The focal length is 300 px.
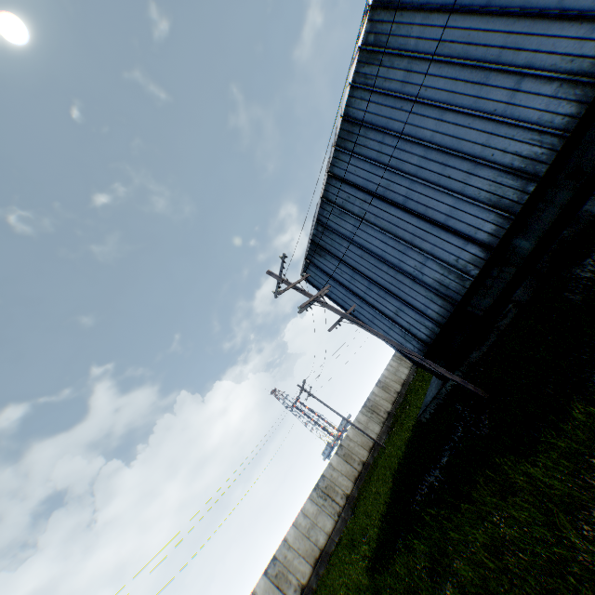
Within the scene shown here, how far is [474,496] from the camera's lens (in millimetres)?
7023

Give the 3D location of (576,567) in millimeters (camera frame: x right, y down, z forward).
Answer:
(3455, 3340, 3680)

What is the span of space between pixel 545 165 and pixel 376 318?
1015 centimetres

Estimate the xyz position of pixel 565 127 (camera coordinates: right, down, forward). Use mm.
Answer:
(8924, -5645, 9898)

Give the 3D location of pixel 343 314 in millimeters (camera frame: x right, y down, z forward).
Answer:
(1816, 679, 11742)

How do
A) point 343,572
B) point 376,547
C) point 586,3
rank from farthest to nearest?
point 343,572 > point 376,547 > point 586,3

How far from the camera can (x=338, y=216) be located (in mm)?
17609

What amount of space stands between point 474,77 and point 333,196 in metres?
8.12

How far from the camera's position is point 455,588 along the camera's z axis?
5812mm

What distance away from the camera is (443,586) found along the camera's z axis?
6625 millimetres

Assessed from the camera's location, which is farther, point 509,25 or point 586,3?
point 509,25

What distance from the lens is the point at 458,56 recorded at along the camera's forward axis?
11.4 meters

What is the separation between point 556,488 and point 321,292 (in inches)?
357

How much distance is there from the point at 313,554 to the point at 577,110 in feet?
97.6

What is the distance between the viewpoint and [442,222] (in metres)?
13.5

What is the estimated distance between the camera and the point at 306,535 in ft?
77.1

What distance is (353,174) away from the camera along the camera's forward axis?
16.1 meters

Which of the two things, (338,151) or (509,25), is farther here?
(338,151)

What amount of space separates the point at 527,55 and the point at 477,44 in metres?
1.84

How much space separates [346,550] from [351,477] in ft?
33.9

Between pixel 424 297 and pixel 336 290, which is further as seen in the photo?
pixel 336 290

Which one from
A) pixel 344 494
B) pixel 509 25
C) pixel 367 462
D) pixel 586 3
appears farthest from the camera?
pixel 367 462

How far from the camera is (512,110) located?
10742 mm
